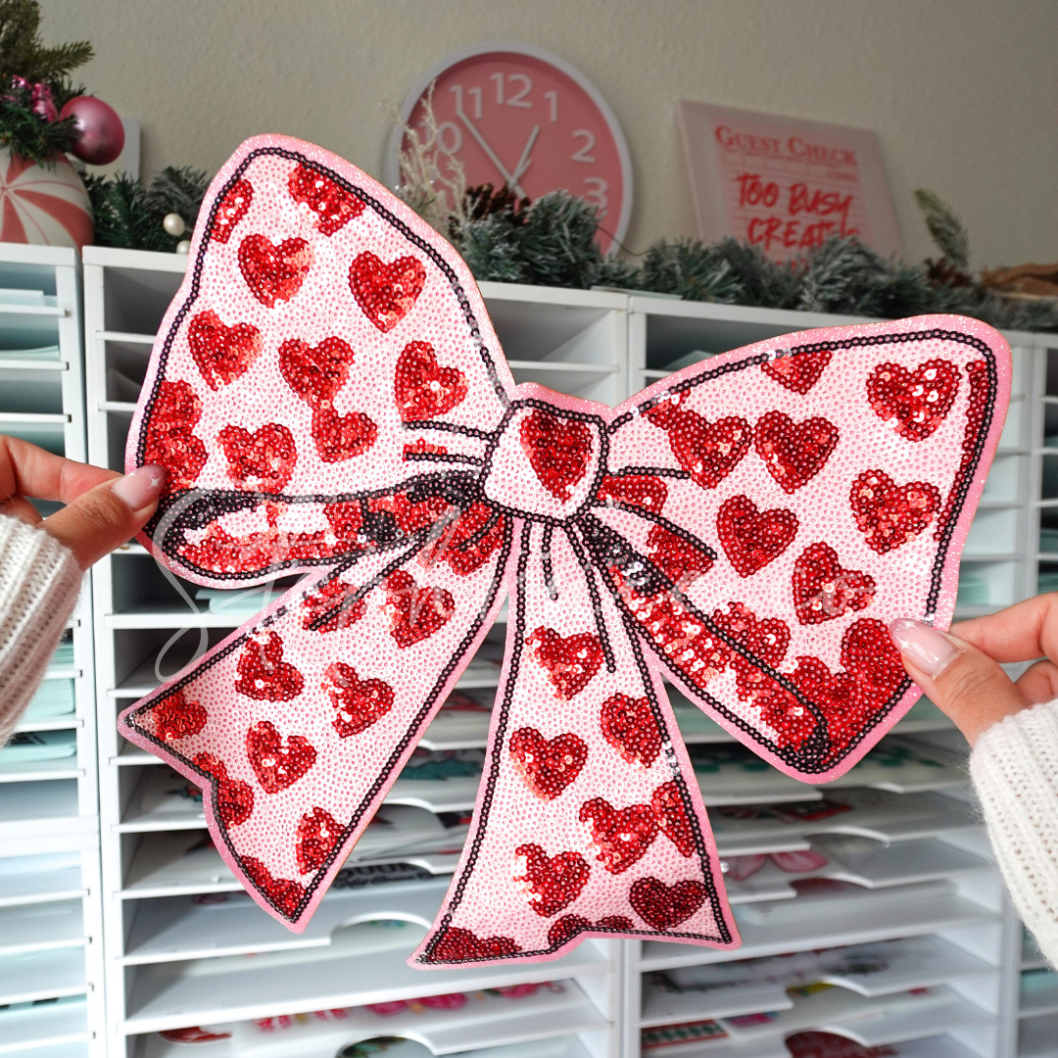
Which one's longer overall, the bow tail at (578, 790) or the pink sequin bow patch? Answer in JSON.
Answer: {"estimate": "pink sequin bow patch"}
Find the distance between the bow tail at (578, 790) and the pink sequin bow patch at (552, 523). (Unit: cm) Answer in JSON.
Answer: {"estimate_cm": 8.0}
